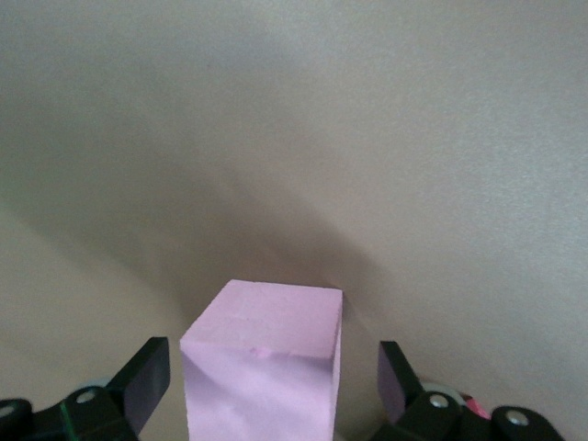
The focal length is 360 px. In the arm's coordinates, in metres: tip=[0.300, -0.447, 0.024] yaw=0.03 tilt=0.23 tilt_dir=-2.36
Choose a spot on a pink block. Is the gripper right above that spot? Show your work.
Pink block: at (262, 349)
Spot straight below the gripper: (274, 359)
Gap right in the image ≈ 0.002 m
Gap up in the image ≈ 0.021 m
Image right, in the arm's axes = (cos(yaw), sin(yaw)) = (cos(0.03), sin(0.03)) = (1.000, 0.030)
Image up, in the arm's axes = (-sin(yaw), cos(yaw)) = (-0.030, 1.000)
Move = gap right * image right + gap up * image up = 0.002 * (1.000, 0.030) + 0.021 * (-0.030, 1.000) = (0.001, 0.021) m
Target = tip + move = (0.300, -0.447) + (0.001, 0.021) = (0.301, -0.426) m
Length of the move = sqrt(0.001^2 + 0.021^2) = 0.021 m
Lined up (within 0.02 m)? 0.021 >= 0.02, so no
